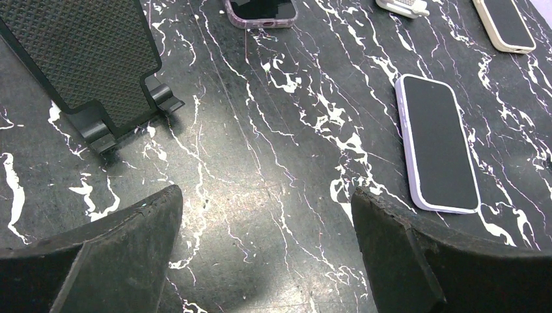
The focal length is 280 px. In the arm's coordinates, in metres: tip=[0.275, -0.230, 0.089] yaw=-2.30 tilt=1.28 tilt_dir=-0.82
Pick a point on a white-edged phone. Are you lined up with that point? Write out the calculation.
White-edged phone: at (439, 166)
Going straight down, the gripper lands at: (238, 218)
Error right in the picture: about 0.197 m
Error up in the picture: about 0.059 m
Picture right, in the arm's axes = (cos(yaw), sin(yaw)) = (cos(-2.30), sin(-2.30)) = (-0.666, -0.746)
Picture up, in the arm's axes = (-sin(yaw), cos(yaw)) = (0.746, -0.666)
Move = error right * picture right + error up * picture up = 0.197 * (-0.666, -0.746) + 0.059 * (0.746, -0.666) = (-0.087, -0.186) m
New position = tip + move = (0.275, -0.230) + (-0.087, -0.186) = (0.188, -0.416) m
Distance to move = sqrt((-0.087)^2 + (-0.186)^2) = 0.205 m
Lined up (within 0.02 m)? 0.205 >= 0.02, so no
